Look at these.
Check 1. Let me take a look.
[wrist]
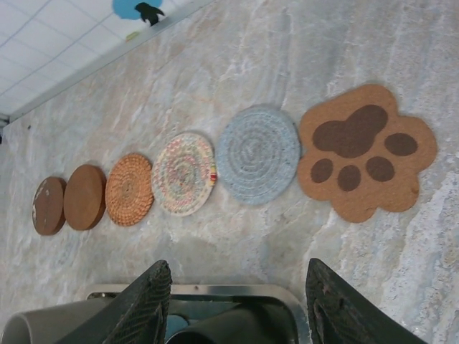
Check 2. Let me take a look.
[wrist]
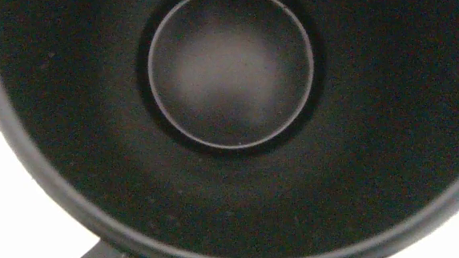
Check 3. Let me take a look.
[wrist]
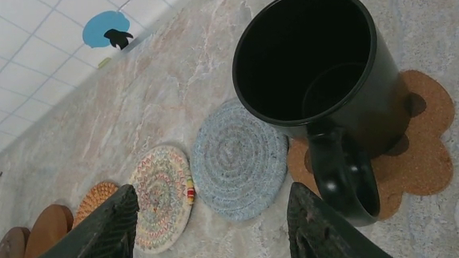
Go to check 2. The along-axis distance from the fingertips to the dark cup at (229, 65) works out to 5.5 centimeters.
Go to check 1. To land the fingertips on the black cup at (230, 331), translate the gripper 0.4 centimeters to the left, 13.1 centimeters down and 6.9 centimeters forward.
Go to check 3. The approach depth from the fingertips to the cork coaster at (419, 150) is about 9.0 centimeters.
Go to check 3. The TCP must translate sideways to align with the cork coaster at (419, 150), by 13.2 centimeters to the right.
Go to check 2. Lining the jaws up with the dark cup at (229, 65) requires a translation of 0.8 centimeters to the right and 2.2 centimeters up.
